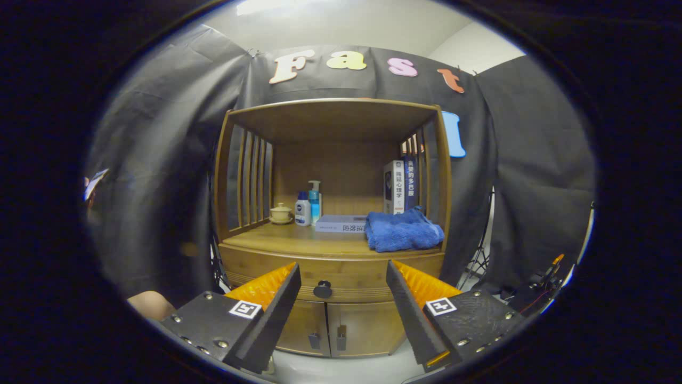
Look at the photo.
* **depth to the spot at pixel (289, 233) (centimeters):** 50
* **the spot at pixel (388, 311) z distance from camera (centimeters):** 32
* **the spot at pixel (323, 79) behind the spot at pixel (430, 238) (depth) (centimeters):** 39
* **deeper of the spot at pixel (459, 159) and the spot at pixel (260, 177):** spot at pixel (459, 159)
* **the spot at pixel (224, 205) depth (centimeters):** 37
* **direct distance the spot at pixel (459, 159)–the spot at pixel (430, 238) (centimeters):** 70
